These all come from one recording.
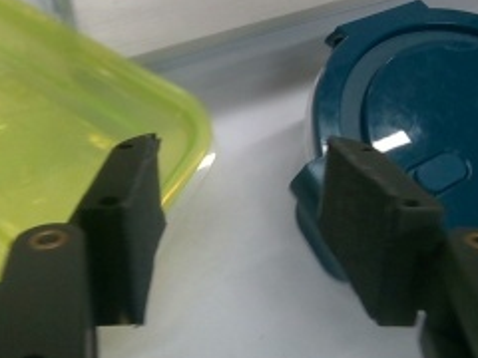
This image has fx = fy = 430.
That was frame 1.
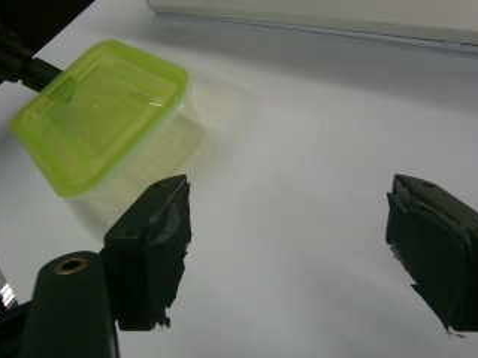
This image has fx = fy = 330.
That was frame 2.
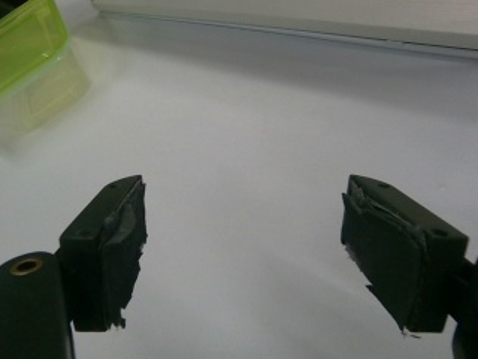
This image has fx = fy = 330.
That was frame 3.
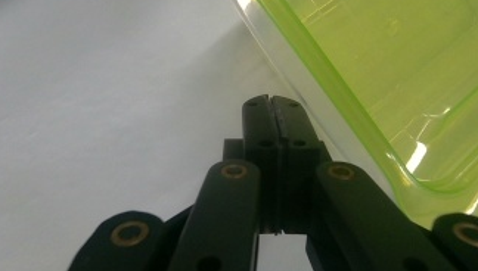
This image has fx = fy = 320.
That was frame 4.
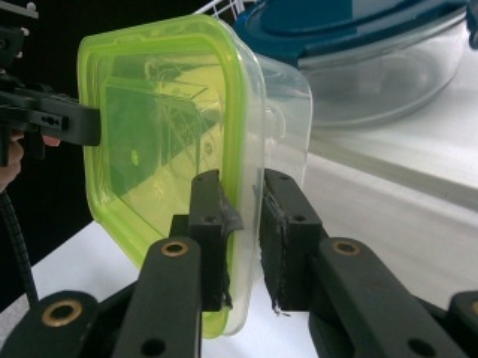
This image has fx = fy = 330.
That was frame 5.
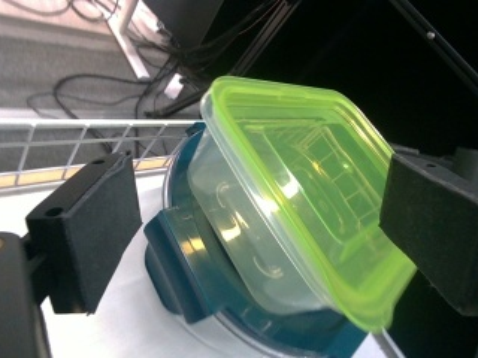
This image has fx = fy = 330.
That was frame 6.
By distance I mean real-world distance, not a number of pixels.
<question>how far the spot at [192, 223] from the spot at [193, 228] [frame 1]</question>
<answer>0.2 centimeters</answer>
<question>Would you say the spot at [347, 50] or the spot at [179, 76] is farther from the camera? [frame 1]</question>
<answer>the spot at [179, 76]</answer>
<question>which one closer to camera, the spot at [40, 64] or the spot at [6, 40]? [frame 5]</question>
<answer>the spot at [6, 40]</answer>
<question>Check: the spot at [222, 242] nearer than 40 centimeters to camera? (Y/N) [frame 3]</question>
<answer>Y</answer>
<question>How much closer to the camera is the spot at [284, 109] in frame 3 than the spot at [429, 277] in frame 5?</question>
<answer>10.2 centimeters</answer>
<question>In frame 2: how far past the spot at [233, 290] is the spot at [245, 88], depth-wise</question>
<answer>8.3 centimeters</answer>
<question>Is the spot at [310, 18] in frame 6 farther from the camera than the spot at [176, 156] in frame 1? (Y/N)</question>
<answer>Y</answer>
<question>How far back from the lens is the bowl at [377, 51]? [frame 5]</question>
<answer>16.3 centimeters</answer>
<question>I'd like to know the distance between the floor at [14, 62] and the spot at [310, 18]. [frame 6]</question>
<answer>118.4 centimeters</answer>
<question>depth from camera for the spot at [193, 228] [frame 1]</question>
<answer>20.9 centimeters</answer>
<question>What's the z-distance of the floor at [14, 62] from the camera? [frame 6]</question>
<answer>123.4 centimeters</answer>
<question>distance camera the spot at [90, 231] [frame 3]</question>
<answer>6.8 centimeters</answer>
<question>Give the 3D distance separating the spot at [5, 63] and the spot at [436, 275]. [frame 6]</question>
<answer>152.7 centimeters</answer>
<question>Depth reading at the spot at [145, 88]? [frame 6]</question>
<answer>161.3 centimeters</answer>
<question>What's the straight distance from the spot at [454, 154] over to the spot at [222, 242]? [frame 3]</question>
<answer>12.7 centimeters</answer>
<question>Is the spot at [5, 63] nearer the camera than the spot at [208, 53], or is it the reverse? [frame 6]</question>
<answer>the spot at [5, 63]</answer>
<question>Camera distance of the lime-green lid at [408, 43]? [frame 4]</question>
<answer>15.2 centimeters</answer>
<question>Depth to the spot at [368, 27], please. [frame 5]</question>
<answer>16.4 centimeters</answer>
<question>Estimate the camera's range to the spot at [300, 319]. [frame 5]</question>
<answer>33.9 centimeters</answer>
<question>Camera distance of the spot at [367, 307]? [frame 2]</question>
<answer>14.5 centimeters</answer>
